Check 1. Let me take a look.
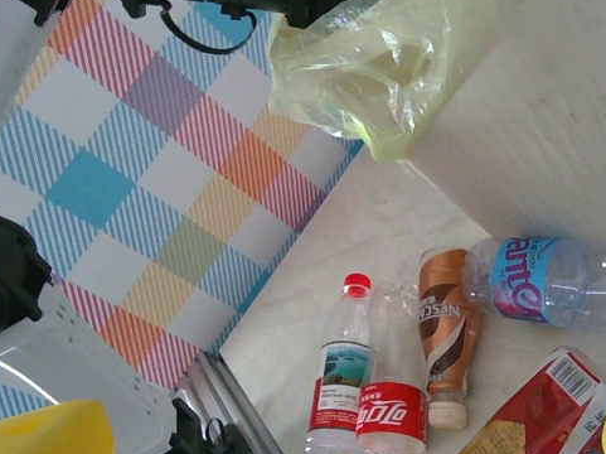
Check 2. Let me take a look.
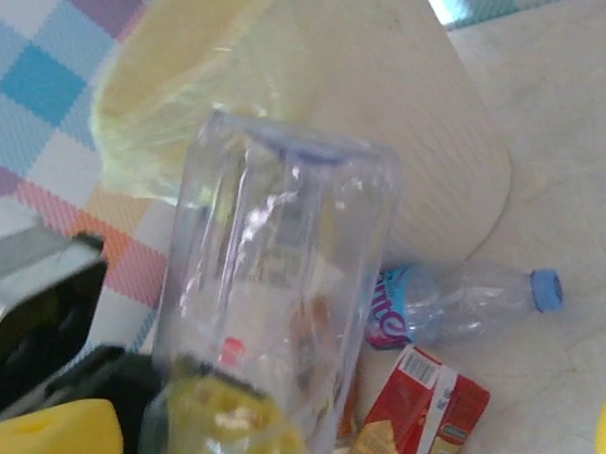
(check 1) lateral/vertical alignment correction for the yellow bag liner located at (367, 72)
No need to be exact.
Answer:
Right 1 cm, then up 3 cm.
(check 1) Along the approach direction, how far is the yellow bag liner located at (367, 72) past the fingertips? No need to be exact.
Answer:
24 cm.
